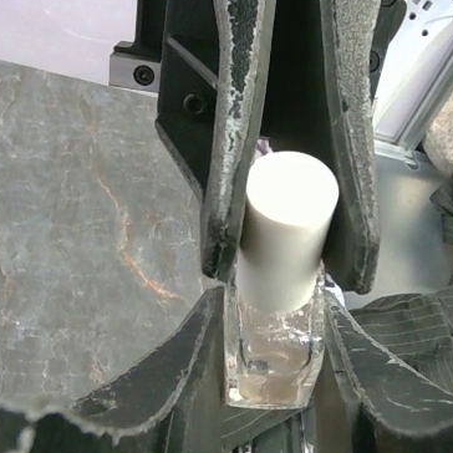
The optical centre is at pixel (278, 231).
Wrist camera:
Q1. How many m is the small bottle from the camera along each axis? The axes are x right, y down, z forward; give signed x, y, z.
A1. (-0.001, 0.011, 0.099)

